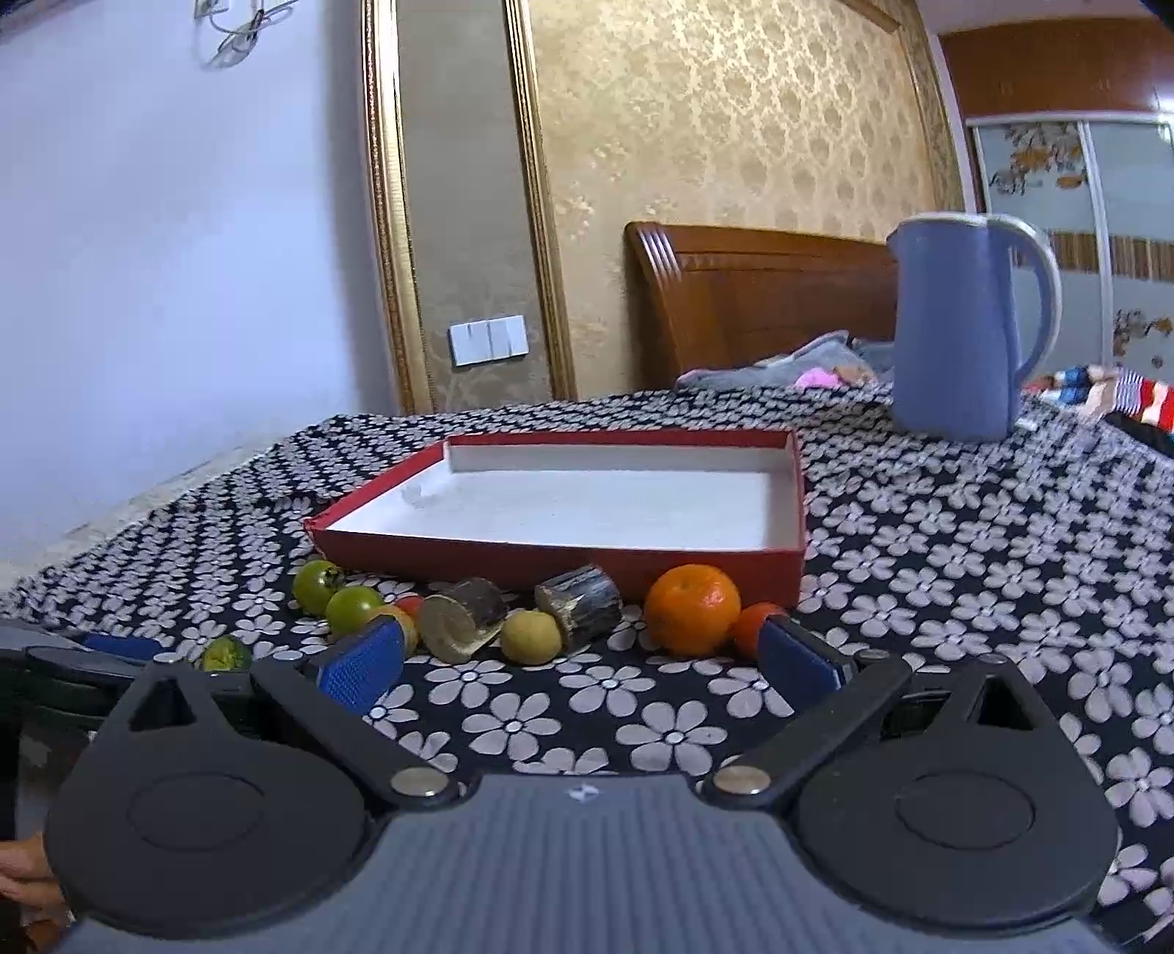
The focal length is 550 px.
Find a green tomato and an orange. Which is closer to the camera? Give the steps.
Green tomato: at (320, 577), depth ≈ 29.7 cm
Orange: at (695, 604), depth ≈ 23.0 cm
Comparison: 23.0 < 29.7
Closer to the camera: orange
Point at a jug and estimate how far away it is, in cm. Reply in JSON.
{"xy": [960, 372], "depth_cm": 43.9}
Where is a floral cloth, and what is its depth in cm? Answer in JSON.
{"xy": [1029, 548], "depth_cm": 25.1}
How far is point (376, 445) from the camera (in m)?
0.702
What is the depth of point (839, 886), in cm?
3.7
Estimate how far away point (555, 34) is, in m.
1.084
